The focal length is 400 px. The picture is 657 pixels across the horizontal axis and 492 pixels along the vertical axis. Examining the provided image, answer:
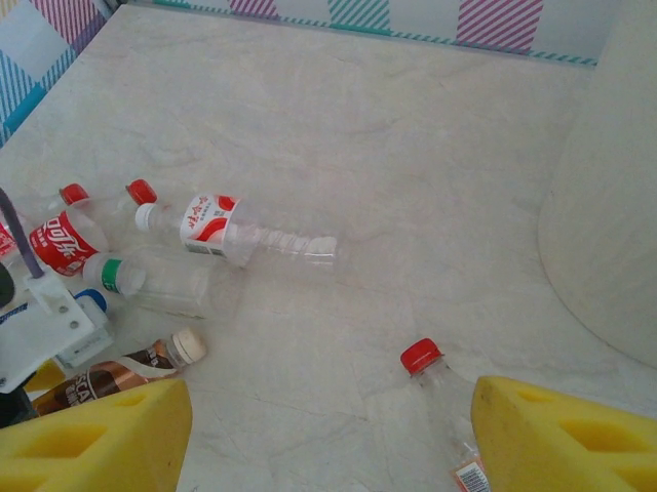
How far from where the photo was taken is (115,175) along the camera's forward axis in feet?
1.68

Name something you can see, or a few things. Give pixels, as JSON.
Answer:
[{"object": "clear red-capped plastic bottle", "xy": [443, 390]}]

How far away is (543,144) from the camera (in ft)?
1.33

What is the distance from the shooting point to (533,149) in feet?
1.33

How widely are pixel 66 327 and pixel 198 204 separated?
153mm

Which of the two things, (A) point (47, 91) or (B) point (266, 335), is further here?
(A) point (47, 91)

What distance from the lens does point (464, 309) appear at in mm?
356

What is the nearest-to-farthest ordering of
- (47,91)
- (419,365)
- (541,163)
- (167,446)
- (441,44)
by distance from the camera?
(167,446), (419,365), (541,163), (441,44), (47,91)

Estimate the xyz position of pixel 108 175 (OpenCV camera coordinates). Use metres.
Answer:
(-0.277, -0.092, 0.515)

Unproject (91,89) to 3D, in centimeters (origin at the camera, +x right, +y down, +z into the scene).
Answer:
(-34.6, -23.6, 59.6)

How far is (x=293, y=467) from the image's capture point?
13.05 inches

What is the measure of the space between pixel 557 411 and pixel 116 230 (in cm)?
47.7

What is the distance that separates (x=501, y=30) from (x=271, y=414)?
19.17 inches

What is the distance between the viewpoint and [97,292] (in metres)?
0.41

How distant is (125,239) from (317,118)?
26.4 cm

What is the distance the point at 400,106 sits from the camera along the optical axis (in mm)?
464

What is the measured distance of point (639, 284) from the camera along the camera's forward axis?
238 millimetres

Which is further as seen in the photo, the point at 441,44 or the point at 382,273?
the point at 441,44
